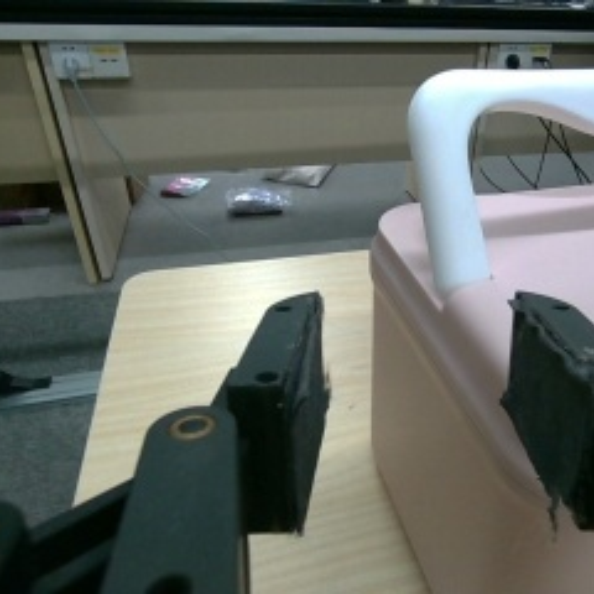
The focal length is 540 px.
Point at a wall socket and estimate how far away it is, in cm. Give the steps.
Position in the image: (97, 58)
Opposite edges: (53, 61), (127, 61)
Apparent size = 127 − 53 = 74 px
True size ≈ 16.7 cm
Distance = focal length × true size ÷ apparent size = 540 × 16.7 ÷ 74 = 121.9 cm
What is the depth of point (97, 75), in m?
1.317
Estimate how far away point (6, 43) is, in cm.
124.1
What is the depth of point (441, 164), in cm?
17.7
